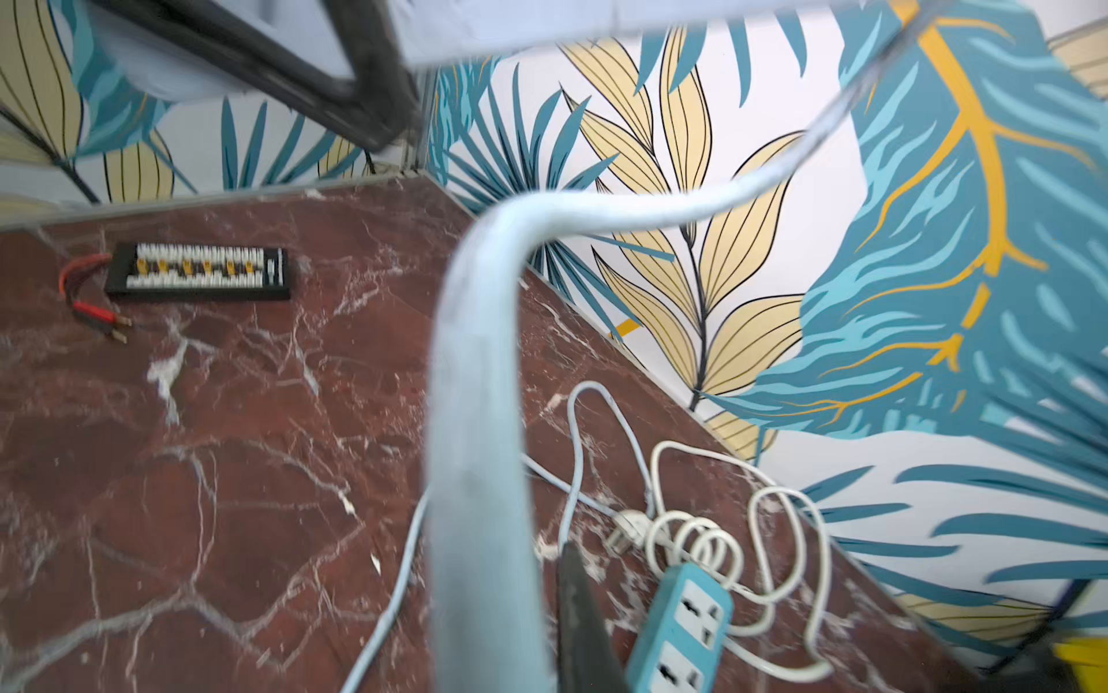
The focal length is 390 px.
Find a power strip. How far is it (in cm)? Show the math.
Position in the image: (678, 645)
Opposite edges: (646, 623), (722, 645)
Size in the image = √((722 - 646)² + (645 - 623)²) = 79 px
Actual size ≈ 6.1 cm
Distance = focal length · actual size / size in the image = 390 · 6.1 / 79 = 30.1 cm
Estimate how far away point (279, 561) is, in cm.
28.9
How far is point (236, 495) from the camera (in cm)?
30.5
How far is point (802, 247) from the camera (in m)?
0.445
